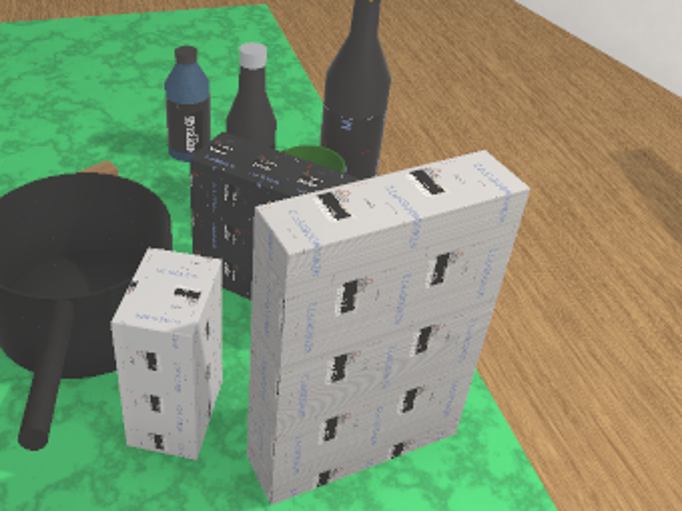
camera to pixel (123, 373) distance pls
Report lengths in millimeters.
approx. 642 mm
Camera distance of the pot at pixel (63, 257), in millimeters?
approx. 884 mm
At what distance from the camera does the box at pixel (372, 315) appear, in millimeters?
approx. 578 mm
